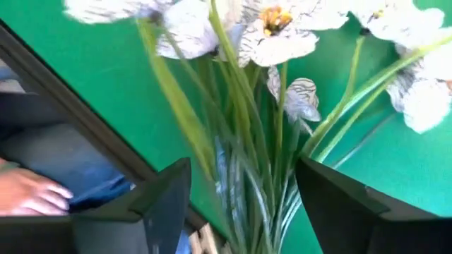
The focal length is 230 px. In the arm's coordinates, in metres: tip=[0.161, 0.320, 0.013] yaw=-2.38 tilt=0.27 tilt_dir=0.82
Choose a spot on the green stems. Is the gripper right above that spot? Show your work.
Green stems: pixel (246, 141)
Going straight down, the gripper lands at: (249, 160)
Offset right in the image ≈ -0.001 m
Offset up in the image ≈ 0.009 m
Image right, in the arm's axes = (cos(yaw), sin(yaw)) = (cos(-2.38), sin(-2.38)) = (-0.724, -0.690)
Image up, in the arm's axes = (-sin(yaw), cos(yaw)) = (0.690, -0.724)
Move = offset right · image right + offset up · image up = -0.001 · (-0.724, -0.690) + 0.009 · (0.690, -0.724) = (0.007, -0.006) m
Target = tip + move = (0.161, 0.320) + (0.007, -0.006) = (0.168, 0.314) m
Length of the move = √(0.007² + (-0.006)²) = 0.009 m
Lined up (within 0.02 m)? 0.009 < 0.02, so yes
